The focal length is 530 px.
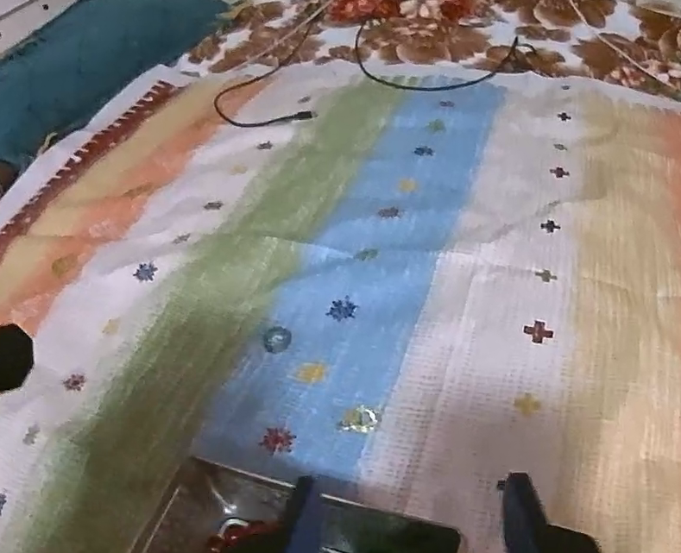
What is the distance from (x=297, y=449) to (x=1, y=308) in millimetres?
382

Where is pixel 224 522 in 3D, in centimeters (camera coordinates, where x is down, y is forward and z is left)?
(13.1, 26.5, 6.7)

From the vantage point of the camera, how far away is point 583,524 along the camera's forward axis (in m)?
0.235

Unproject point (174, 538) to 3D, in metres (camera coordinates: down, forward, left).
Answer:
(0.125, 0.231, 0.086)

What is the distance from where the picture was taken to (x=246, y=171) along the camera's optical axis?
57.4cm

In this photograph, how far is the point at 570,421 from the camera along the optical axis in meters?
0.283

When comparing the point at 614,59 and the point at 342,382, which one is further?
the point at 614,59

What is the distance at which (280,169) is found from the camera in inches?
22.22

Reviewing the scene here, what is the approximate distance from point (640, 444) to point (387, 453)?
0.497 ft

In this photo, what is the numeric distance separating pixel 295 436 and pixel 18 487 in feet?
0.690

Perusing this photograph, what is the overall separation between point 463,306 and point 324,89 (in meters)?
0.461

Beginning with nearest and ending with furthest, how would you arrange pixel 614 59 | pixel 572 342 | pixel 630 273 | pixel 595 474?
pixel 595 474 → pixel 572 342 → pixel 630 273 → pixel 614 59

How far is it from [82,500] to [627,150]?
1.932 feet

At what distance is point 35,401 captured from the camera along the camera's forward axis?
1.205 ft

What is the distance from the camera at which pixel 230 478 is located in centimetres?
24.1

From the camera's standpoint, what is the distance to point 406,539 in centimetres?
20.8

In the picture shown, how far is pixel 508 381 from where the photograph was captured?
31.4 cm

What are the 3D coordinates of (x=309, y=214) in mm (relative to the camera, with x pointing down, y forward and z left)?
(-58, 490, 29)

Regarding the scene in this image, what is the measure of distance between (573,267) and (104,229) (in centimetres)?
47.2

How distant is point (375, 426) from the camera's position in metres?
0.310

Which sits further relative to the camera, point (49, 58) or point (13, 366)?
point (49, 58)

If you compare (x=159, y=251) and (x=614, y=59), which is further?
(x=614, y=59)

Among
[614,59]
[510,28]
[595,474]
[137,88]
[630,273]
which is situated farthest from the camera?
[137,88]
